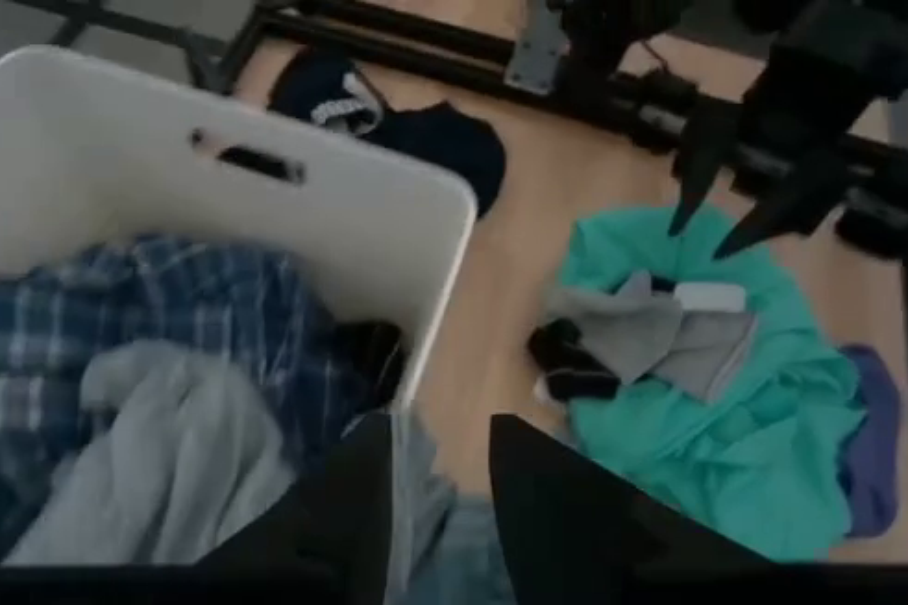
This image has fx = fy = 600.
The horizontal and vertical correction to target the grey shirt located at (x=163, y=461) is 12.7 centimeters left and 10.9 centimeters down.
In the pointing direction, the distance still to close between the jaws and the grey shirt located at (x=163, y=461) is 17.0 centimeters.
